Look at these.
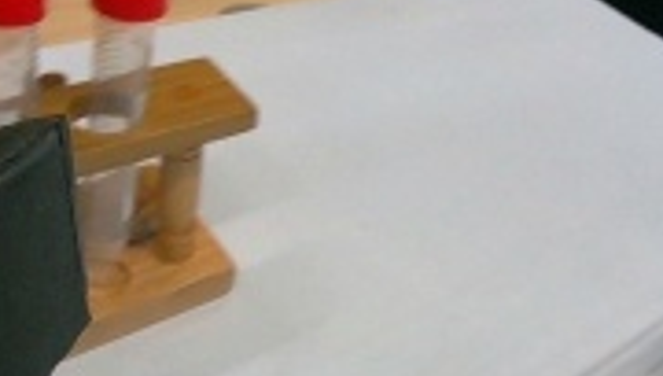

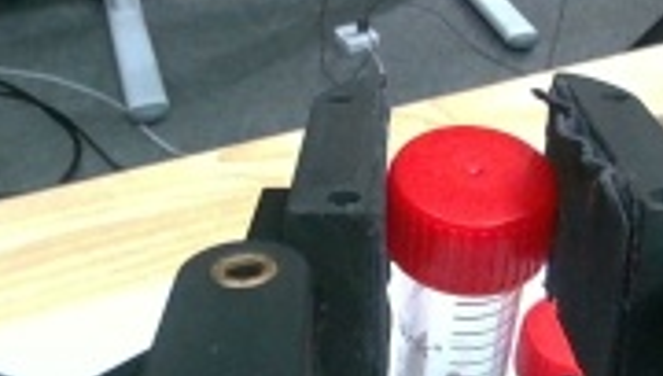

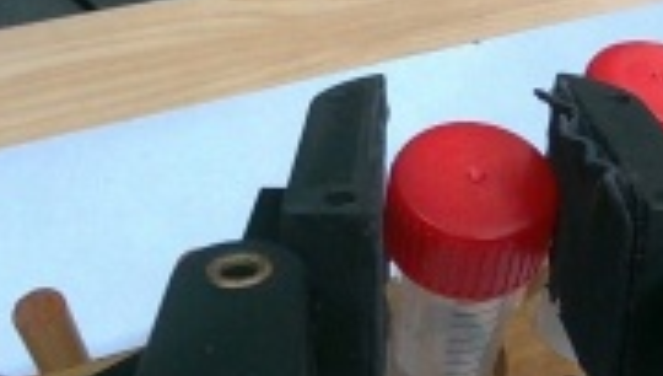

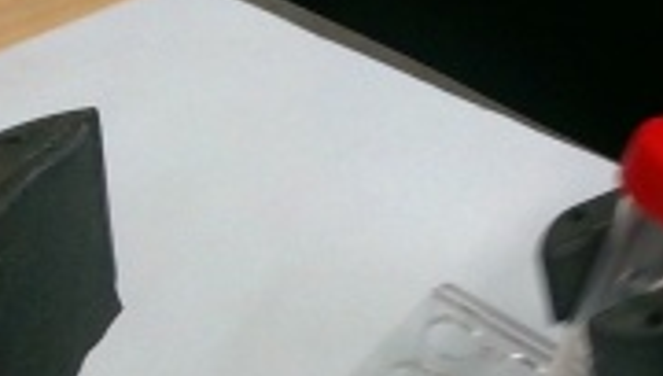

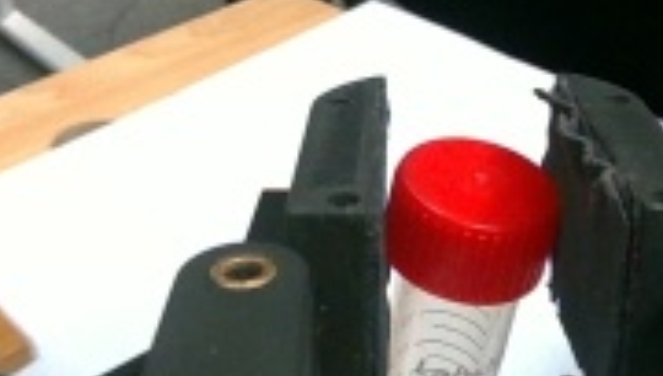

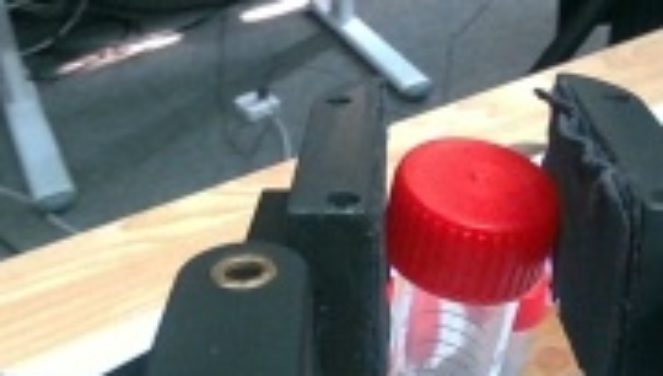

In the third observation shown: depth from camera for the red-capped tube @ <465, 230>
82 mm.
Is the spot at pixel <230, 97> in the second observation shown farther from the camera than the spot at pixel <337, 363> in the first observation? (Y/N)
Y.
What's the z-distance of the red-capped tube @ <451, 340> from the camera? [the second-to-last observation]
91 mm.
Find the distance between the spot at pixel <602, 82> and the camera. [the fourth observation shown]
990 mm.
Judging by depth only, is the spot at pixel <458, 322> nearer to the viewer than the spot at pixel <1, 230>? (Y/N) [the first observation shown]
N.
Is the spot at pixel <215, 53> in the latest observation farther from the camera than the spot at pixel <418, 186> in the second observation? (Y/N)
Y.
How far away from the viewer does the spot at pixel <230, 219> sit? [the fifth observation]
415 mm.
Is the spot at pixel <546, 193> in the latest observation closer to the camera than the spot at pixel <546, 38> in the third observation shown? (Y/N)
Y.
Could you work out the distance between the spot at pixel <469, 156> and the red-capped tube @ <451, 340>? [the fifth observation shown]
21 mm.
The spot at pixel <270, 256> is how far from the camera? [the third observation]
73 mm.
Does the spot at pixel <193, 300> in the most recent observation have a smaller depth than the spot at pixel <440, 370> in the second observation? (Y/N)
Y.
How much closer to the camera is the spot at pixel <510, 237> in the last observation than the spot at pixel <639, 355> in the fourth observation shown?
57 mm.
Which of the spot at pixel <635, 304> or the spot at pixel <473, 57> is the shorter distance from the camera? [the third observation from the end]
The spot at pixel <635, 304>.
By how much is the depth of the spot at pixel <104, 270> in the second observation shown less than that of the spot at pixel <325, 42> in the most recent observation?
1516 mm.
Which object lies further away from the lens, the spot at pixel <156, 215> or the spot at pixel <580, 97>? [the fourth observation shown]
The spot at pixel <580, 97>.
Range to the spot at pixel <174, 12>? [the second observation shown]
1681 mm.
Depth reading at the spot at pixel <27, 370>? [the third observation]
230 mm.
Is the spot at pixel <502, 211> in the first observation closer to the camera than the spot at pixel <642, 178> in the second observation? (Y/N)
N.
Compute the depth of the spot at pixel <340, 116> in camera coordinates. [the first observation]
420 mm.
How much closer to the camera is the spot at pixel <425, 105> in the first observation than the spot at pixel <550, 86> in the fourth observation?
609 mm.
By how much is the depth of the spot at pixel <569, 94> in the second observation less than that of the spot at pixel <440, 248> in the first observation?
258 mm.
